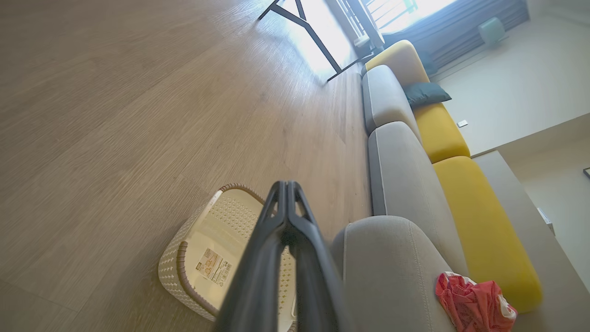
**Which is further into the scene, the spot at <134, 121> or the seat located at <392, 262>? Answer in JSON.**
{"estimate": "seat located at <392, 262>"}

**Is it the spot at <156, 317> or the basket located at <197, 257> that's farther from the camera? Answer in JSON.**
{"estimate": "basket located at <197, 257>"}

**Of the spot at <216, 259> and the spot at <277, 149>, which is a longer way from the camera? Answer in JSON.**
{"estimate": "spot at <277, 149>"}

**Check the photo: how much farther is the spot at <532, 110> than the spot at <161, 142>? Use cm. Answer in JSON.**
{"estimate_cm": 136.4}

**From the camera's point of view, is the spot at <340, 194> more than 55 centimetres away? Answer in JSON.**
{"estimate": true}

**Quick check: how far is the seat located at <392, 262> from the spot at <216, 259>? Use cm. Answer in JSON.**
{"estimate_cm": 47.6}

